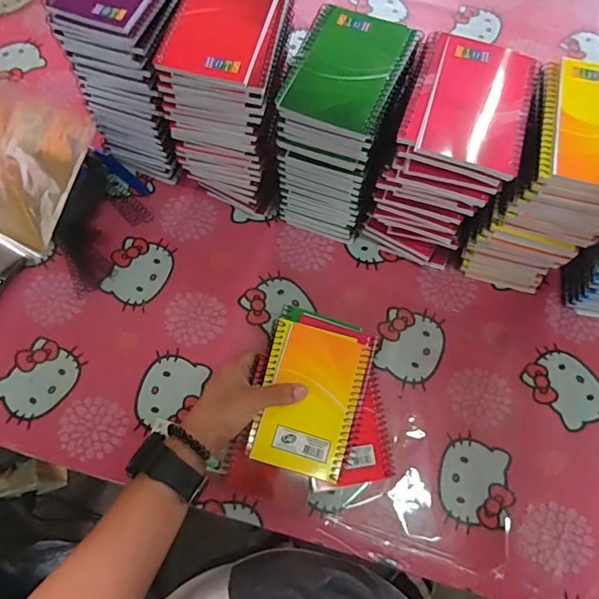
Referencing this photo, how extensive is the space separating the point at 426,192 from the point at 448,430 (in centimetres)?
24.3

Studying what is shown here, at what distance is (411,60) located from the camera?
407 millimetres

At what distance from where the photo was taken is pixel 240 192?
0.54 metres

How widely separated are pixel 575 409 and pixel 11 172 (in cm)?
69.5

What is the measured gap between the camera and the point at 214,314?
0.51 m

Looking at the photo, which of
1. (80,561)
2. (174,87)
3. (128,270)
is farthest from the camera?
(128,270)

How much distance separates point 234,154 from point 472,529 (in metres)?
0.44

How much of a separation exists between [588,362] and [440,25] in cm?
52.8

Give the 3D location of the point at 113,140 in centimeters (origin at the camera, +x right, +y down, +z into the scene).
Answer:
(-22.4, -19.2, 55.4)

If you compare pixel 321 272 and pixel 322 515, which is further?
pixel 321 272

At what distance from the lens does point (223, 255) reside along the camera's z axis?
541 mm

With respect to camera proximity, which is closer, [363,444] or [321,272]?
[363,444]

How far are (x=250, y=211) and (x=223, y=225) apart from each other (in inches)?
1.47

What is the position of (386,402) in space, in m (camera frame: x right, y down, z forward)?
(0.089, 0.106, 0.467)

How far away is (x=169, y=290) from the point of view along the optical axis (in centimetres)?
52.6

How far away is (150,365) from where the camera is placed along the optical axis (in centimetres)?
49.1

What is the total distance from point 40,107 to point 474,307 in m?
0.59

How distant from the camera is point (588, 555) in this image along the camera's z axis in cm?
42.5

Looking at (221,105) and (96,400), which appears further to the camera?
(96,400)

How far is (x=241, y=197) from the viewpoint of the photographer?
0.54m

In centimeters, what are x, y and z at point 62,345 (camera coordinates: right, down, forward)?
(-25.7, 5.0, 49.8)

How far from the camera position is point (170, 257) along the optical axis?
0.54 meters

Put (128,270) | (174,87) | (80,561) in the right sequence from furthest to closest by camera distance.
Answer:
(128,270), (174,87), (80,561)
